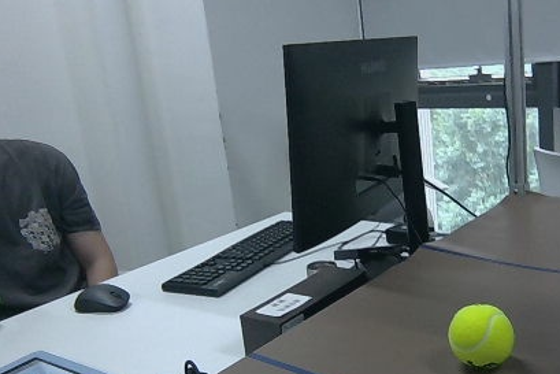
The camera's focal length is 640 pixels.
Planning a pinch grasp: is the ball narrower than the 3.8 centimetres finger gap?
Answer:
nope
